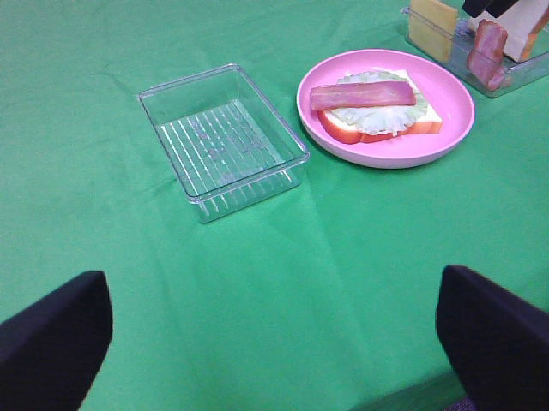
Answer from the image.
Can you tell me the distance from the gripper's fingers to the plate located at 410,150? ~0.414 m
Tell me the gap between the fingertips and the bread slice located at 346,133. ~0.398 m
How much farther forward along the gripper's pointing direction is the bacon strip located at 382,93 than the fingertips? ~0.421 m
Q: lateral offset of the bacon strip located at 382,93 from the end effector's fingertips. 0.139 m right
